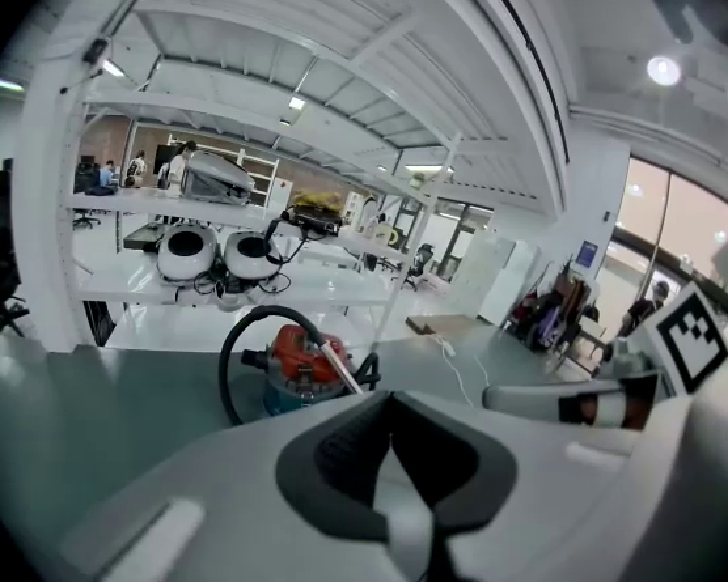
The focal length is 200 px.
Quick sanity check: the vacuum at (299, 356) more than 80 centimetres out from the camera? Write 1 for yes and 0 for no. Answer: 0
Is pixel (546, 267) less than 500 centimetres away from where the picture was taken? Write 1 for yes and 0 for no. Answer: 1
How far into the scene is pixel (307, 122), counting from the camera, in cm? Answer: 329.7 centimetres
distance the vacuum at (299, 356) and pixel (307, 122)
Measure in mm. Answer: 4641 millimetres
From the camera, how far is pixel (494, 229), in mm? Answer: 3677 millimetres
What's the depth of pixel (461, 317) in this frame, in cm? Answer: 317.4 centimetres
